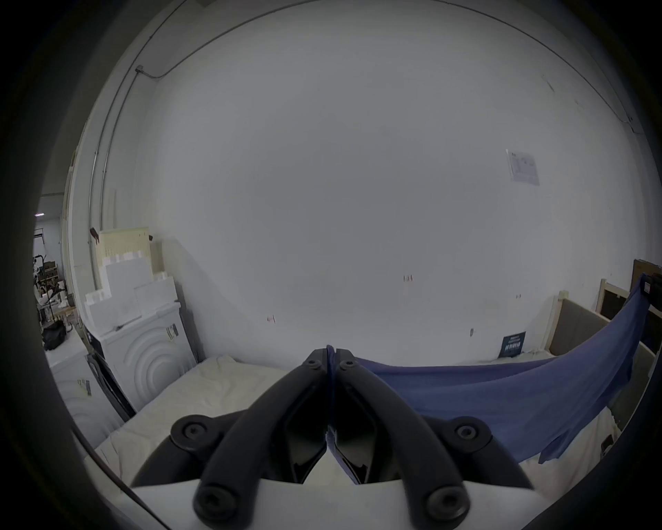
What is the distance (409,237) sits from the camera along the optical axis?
28.80 inches

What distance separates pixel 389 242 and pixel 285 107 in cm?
81.4

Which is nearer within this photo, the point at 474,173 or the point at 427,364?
the point at 474,173

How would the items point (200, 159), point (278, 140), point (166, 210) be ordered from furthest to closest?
point (166, 210)
point (200, 159)
point (278, 140)

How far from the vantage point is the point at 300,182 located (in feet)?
2.558

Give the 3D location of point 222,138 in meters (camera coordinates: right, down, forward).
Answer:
(-0.595, -0.696, 0.815)

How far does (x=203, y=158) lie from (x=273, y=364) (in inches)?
48.92

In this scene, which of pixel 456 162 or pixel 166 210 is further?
pixel 166 210

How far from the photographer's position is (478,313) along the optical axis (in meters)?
0.711

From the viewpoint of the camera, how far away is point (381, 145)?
687 mm

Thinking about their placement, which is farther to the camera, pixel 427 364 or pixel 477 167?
pixel 427 364

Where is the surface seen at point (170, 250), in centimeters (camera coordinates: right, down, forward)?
(-106.9, -10.1, 101.2)

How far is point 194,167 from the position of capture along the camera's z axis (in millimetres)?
879

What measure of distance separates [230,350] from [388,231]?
43.55 inches

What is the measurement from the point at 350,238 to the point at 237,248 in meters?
0.558

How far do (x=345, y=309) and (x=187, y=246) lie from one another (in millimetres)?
991

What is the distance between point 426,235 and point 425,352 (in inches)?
21.09

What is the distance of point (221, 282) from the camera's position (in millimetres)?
951

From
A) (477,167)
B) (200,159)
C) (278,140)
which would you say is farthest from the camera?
(200,159)

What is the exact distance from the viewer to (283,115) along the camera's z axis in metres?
0.737

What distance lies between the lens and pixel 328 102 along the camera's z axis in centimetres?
69.0

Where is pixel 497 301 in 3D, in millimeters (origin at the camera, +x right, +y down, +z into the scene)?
(767, 168, 683)

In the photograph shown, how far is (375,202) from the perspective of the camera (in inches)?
28.96
